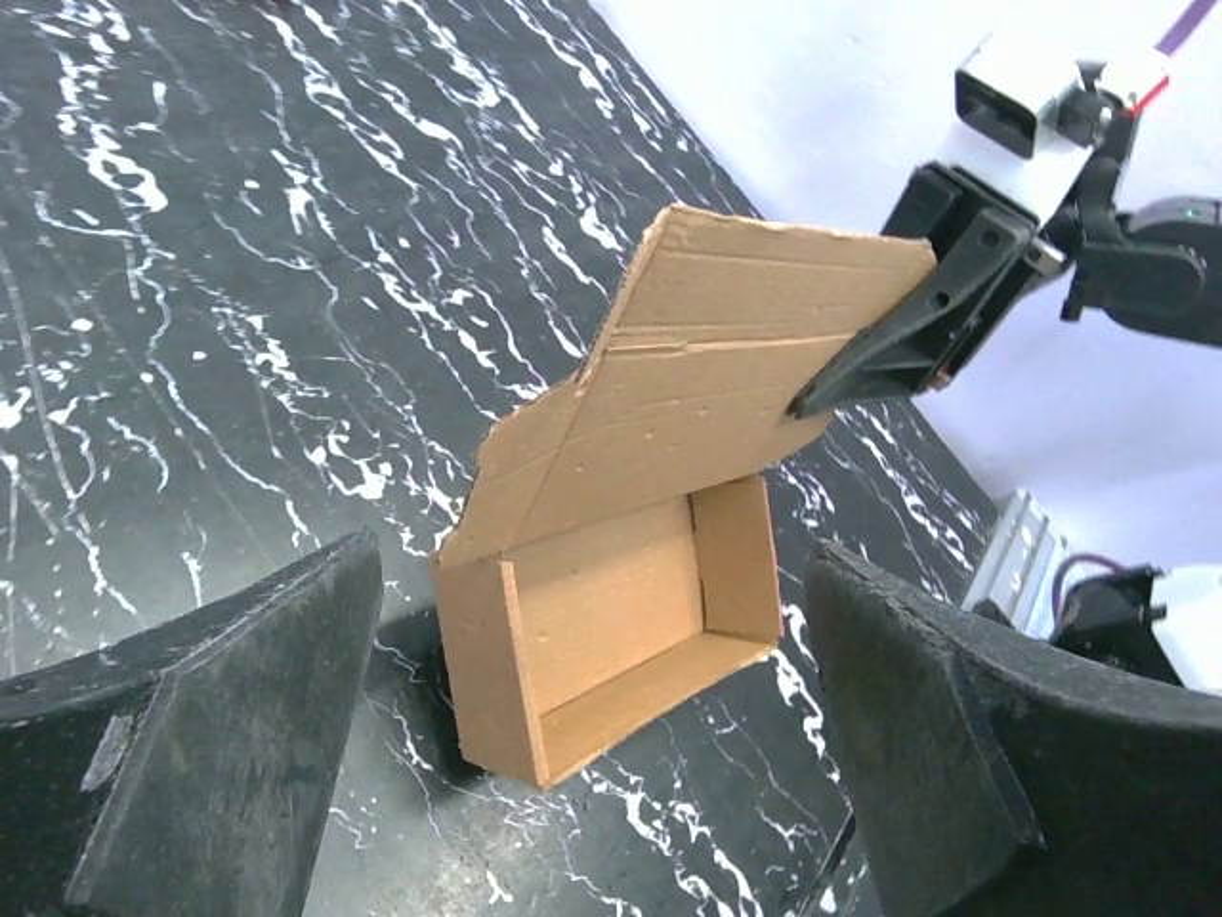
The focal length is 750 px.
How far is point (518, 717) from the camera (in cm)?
28.3
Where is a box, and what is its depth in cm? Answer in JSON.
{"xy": [604, 572], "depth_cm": 38.0}
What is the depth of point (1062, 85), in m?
0.294
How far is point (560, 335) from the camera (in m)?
0.505
